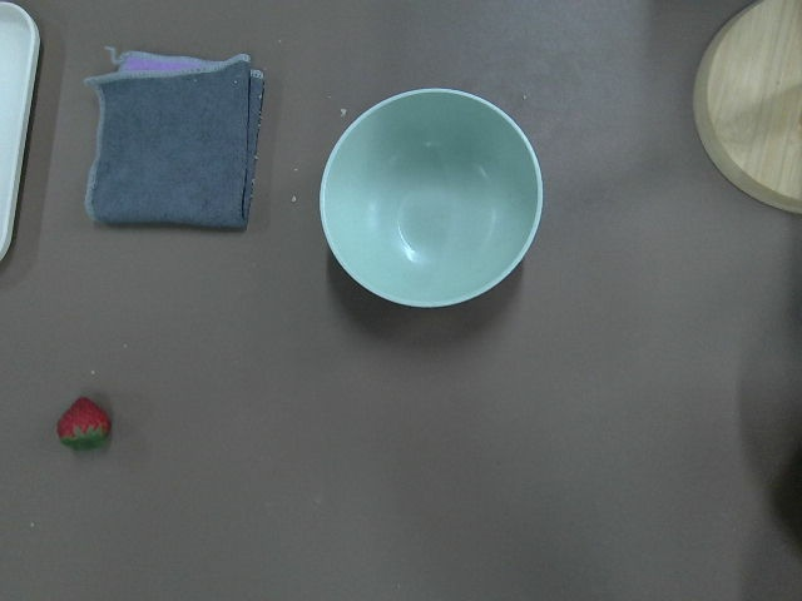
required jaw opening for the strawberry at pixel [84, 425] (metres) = 0.032
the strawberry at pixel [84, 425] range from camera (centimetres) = 39.8
